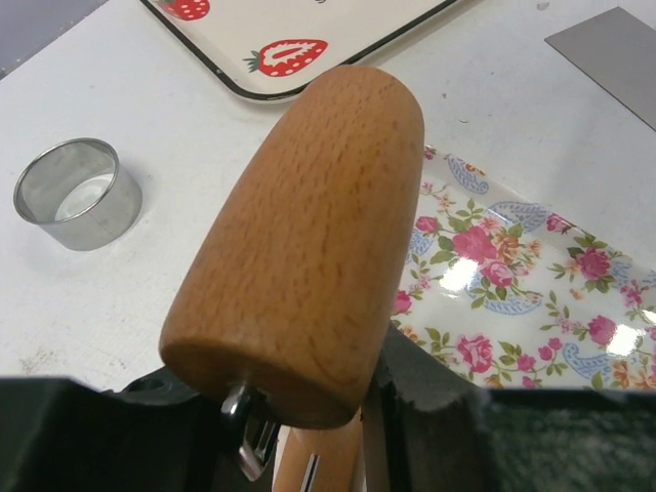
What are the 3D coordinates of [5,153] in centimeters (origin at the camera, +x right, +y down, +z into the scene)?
(-26.1, -7.5, 36.2)

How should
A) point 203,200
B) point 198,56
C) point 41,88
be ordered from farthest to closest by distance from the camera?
point 41,88
point 198,56
point 203,200

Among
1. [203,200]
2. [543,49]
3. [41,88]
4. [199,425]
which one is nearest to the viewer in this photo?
[199,425]

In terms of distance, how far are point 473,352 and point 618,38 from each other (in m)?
0.278

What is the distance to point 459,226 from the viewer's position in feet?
0.882

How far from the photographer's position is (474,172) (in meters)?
0.271

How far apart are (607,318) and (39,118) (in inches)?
17.47

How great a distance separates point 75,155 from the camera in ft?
1.020

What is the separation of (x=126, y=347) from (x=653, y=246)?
1.019 feet

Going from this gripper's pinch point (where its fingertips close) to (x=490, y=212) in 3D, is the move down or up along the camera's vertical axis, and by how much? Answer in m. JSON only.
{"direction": "up", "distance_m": 0.039}

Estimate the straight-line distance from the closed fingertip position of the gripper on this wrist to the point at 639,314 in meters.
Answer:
0.185

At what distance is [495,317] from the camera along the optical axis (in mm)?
238

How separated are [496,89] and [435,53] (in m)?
0.060

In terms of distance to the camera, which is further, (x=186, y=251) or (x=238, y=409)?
(x=186, y=251)

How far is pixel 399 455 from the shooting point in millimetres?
50

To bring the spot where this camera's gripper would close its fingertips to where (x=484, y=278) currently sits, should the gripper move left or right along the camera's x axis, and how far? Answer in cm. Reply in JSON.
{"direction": "right", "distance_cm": 9.1}

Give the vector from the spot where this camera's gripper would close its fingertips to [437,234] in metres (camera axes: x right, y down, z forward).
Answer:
(0.068, -0.026, 0.119)

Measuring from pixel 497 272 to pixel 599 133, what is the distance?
130 mm

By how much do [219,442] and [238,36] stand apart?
394mm

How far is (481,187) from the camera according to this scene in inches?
10.71

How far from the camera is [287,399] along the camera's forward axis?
0.254 feet

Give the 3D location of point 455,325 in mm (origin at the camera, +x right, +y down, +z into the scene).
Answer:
(69, 43, 239)

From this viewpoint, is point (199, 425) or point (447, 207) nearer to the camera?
point (199, 425)

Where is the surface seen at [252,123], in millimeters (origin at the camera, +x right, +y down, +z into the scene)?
(-57, -93, 339)

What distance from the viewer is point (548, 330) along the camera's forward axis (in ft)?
0.754

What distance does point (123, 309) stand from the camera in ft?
0.901
